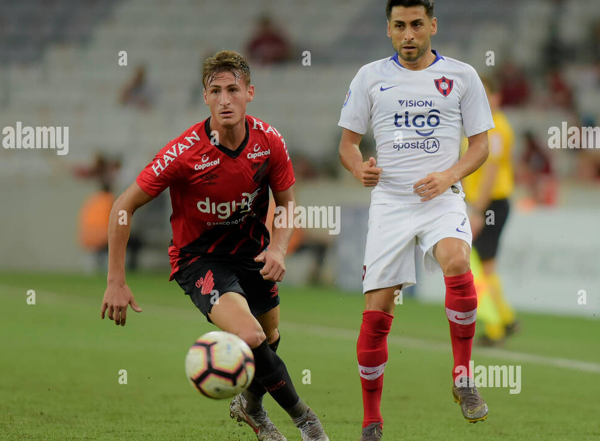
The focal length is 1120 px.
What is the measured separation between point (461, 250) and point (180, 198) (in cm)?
153

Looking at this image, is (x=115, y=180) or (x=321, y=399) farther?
(x=115, y=180)

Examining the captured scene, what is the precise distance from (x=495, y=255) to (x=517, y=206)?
4149mm

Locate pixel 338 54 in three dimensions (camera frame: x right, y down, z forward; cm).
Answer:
(76, -328, 2220)

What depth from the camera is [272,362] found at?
18.9 feet

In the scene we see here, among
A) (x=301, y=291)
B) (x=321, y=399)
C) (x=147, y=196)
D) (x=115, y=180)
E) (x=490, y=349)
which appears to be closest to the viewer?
(x=147, y=196)

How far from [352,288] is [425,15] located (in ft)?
36.3

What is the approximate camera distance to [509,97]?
19564 mm

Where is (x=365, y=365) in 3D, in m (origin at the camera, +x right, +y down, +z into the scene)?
(0.35, 0.76, 5.90)

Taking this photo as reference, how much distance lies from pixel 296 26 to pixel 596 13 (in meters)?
5.88

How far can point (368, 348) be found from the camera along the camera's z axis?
590 centimetres

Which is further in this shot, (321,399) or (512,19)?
(512,19)

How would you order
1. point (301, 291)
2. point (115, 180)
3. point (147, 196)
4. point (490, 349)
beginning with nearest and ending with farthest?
1. point (147, 196)
2. point (490, 349)
3. point (301, 291)
4. point (115, 180)

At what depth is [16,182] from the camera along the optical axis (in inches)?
836

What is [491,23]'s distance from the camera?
21.9 metres

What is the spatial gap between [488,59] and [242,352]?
50.6ft

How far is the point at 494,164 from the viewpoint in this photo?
10.3 m

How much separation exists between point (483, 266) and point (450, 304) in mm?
4671

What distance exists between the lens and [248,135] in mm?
6007

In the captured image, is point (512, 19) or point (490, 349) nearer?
point (490, 349)

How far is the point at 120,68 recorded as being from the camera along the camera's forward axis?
74.2 feet

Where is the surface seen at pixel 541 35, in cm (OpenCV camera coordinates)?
(444, -339, 2065)

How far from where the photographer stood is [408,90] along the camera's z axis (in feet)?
19.5
